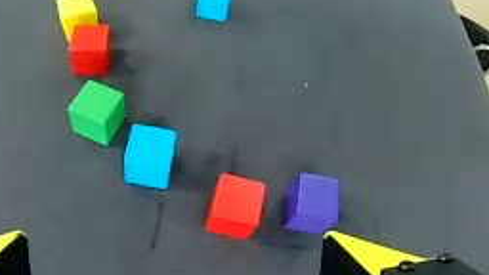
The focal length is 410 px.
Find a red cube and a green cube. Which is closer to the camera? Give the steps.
Red cube: pixel (239, 201), depth ≈ 24.0 cm
Green cube: pixel (98, 109), depth ≈ 27.3 cm
Depths: 24.0 < 27.3
Closer: red cube
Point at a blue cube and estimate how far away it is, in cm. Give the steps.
Pixel: (149, 148)
Opposite edges: (144, 186), (154, 126)
Size in the image = √((154 - 144)² + (186 - 126)²) = 61 px
Physical size ≈ 4.1 cm
Distance from the camera = focal length × physical size / size in the image = 410 × 4.1 / 61 = 27.6 cm
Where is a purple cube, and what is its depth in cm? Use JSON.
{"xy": [312, 211], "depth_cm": 24.0}
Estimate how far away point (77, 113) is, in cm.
27.1
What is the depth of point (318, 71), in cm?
35.0
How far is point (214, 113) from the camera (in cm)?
31.5
